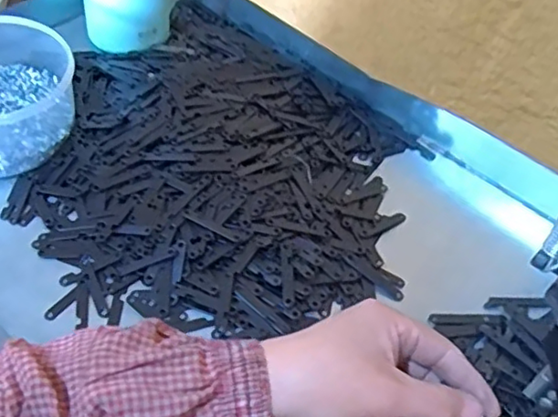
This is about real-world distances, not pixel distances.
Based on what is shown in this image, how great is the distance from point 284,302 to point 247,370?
0.14m

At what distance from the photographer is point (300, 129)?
57.4cm

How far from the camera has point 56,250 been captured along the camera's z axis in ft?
1.50

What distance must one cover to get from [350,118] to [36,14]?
0.36m

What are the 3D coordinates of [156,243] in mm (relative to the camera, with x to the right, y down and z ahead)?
(-95, 27, 461)

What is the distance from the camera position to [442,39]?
140.9 cm

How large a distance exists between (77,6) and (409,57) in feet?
3.17

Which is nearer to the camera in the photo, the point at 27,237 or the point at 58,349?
the point at 58,349

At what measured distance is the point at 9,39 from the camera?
1.916 feet

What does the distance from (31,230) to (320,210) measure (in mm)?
235

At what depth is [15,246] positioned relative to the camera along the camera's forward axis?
0.45 meters

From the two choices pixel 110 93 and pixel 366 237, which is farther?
pixel 110 93

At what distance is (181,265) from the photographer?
45.1 cm

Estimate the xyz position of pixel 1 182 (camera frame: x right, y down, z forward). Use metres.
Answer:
(-0.241, -0.024, 0.503)

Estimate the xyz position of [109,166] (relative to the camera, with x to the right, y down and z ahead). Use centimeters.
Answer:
(-14.7, -3.6, 51.5)

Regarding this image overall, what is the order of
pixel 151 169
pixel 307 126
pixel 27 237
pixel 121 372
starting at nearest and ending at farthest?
pixel 121 372
pixel 27 237
pixel 151 169
pixel 307 126

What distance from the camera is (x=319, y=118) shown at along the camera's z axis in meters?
0.59

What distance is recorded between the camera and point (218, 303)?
0.43 metres

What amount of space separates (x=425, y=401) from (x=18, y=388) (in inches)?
8.26

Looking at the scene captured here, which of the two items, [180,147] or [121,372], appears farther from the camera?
[180,147]

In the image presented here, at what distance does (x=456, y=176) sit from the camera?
1.879ft

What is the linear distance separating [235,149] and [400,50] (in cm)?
105.5

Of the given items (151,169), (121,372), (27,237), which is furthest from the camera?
(151,169)
